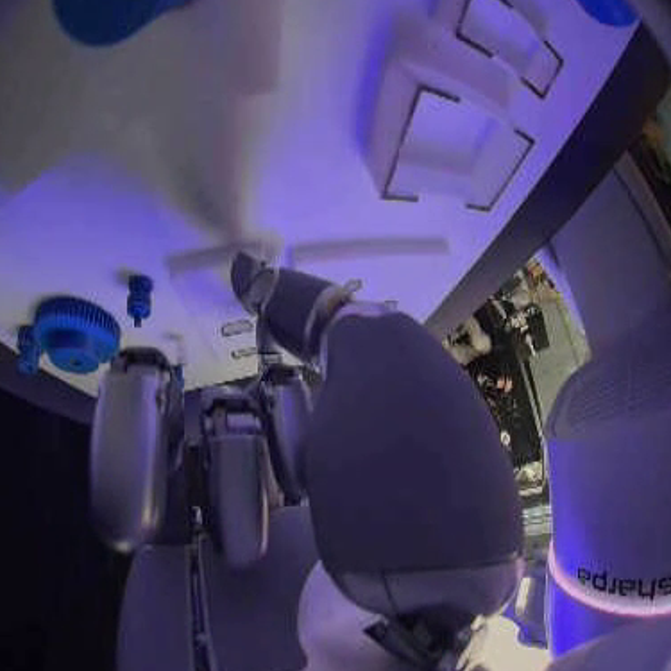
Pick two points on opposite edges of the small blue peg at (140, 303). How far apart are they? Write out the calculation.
Actual size ≈ 2.2 cm
Opposite edges: (140, 274), (140, 324)
Size in pixels = 324 - 274 = 50 px
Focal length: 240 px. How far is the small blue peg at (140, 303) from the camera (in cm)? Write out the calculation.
Distance = focal length · actual size / size in pixels = 240 · 2.2 / 50 = 10.6 cm
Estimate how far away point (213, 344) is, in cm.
17.7
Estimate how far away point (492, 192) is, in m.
0.095
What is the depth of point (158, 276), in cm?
11.2
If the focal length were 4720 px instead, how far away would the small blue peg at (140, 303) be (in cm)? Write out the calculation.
Distance = focal length · actual size / size in pixels = 4720 · 2.2 / 50 = 207.7 cm
